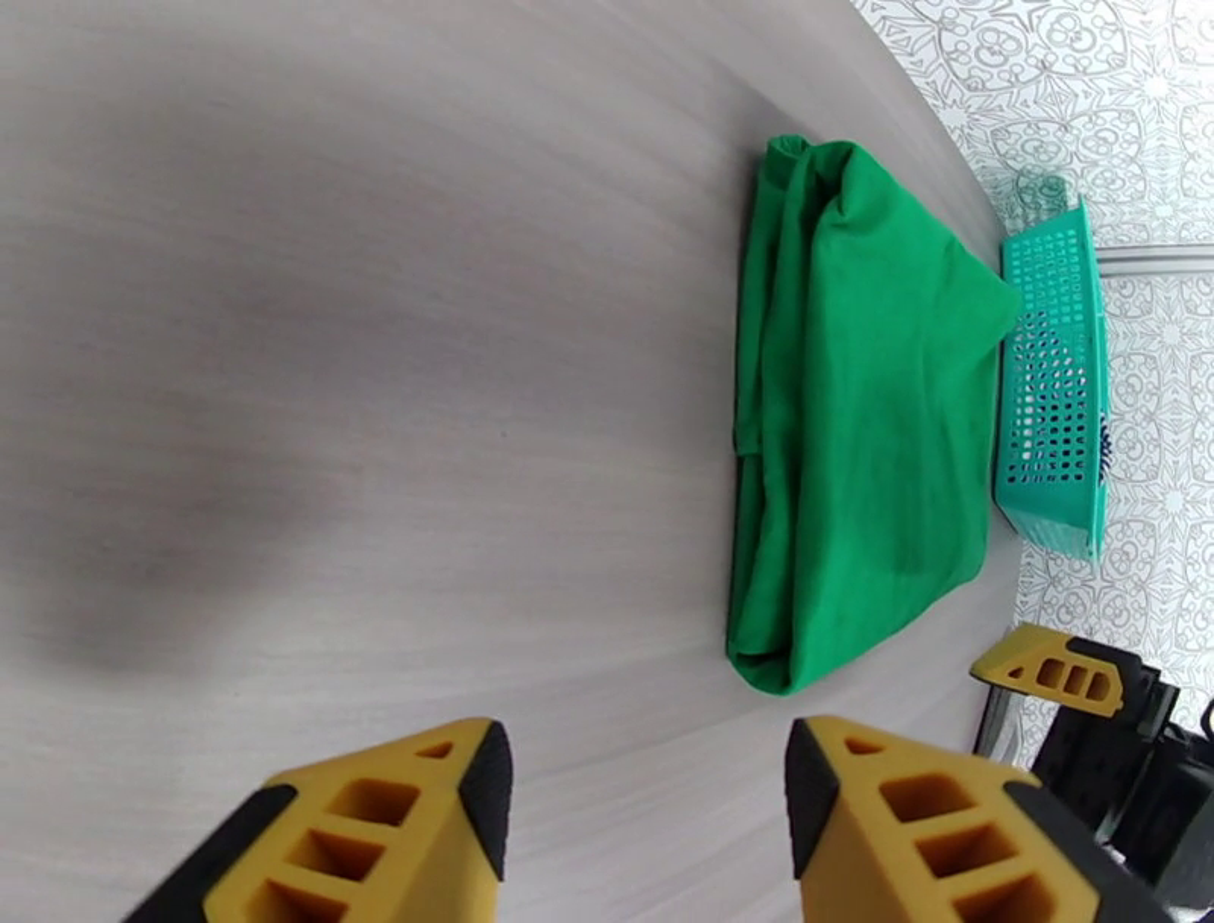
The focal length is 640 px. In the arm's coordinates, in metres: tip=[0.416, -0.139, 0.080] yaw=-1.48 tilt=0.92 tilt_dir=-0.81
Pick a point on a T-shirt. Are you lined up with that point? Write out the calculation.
T-shirt: at (865, 395)
Where the gripper would land if lowered vertically: (421, 665)
Error right in the picture ≈ 0.183 m
Error up in the picture ≈ 0.078 m
Picture right, in the arm's axes = (cos(yaw), sin(yaw)) = (cos(-1.48), sin(-1.48)) = (0.091, -0.996)
Picture up, in the arm's axes = (-sin(yaw), cos(yaw)) = (0.996, 0.091)
Move = error right × picture right + error up × picture up = 0.183 × (0.091, -0.996) + 0.078 × (0.996, 0.091) = (0.094, -0.175) m
New position = tip + move = (0.416, -0.139) + (0.094, -0.175) = (0.510, -0.314) m
Distance to move = √(0.094² + (-0.175)²) = 0.199 m
Lined up (within 0.02 m)? 0.199 ≥ 0.02, so no
